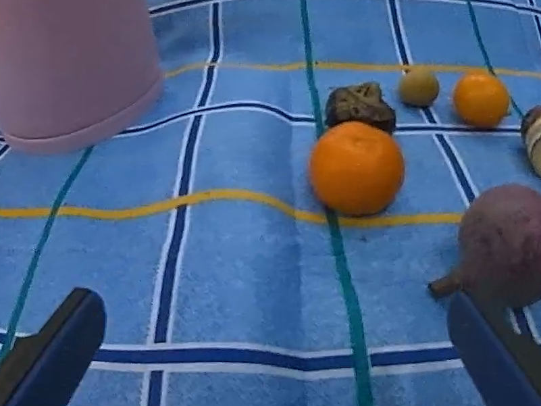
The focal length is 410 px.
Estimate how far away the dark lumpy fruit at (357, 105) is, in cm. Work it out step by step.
Physical span: about 4.1 cm
Edge pixels: (325, 103), (393, 109)
Apparent span = sqrt((393 - 325)^2 + (109 - 103)^2) = 68 px
Depth = focal length * physical span / apparent span = 410 * 4.1 / 68 = 24.7 cm
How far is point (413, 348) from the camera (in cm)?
14.2
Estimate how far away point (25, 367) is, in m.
0.068
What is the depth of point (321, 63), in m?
0.318
